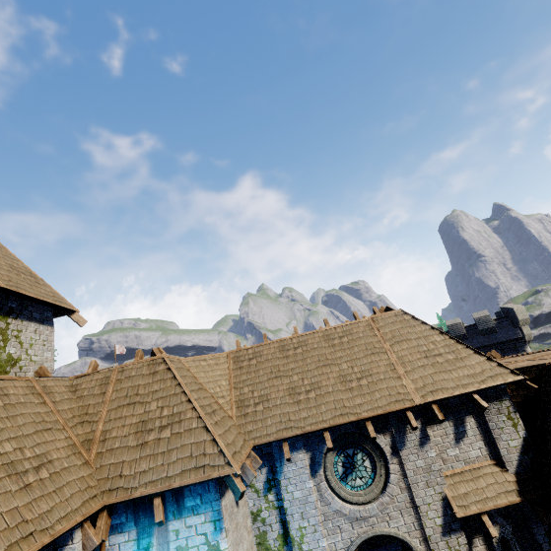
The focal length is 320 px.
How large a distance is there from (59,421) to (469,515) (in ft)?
37.2

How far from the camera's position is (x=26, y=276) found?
11110mm

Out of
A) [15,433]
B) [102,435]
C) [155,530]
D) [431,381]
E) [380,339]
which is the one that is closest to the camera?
[15,433]

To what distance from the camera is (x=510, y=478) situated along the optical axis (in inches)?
373

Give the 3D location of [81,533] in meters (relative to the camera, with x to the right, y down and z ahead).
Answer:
(-3.86, 5.15, 6.22)

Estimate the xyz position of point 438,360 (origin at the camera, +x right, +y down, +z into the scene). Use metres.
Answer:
(5.59, 2.95, 10.97)

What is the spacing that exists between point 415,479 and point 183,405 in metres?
7.28

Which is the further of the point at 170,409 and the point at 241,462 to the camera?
the point at 170,409

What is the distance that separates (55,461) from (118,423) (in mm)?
1650

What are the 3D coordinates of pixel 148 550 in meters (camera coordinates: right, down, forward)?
(-2.83, 6.14, 6.99)

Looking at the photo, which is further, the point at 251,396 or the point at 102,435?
the point at 251,396

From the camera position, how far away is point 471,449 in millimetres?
9956

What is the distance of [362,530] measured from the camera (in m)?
9.33

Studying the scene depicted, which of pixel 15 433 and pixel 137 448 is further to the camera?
pixel 137 448

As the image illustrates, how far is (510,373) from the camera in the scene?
33.6 ft

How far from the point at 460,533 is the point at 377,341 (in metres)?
5.83

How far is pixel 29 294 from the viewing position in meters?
10.1

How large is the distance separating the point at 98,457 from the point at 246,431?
426 cm

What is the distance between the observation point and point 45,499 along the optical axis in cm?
591

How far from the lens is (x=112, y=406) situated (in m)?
8.73

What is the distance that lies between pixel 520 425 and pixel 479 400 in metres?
1.55

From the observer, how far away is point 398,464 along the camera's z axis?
32.2 ft

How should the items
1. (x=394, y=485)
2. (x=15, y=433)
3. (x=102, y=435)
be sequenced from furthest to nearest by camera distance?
(x=394, y=485), (x=102, y=435), (x=15, y=433)
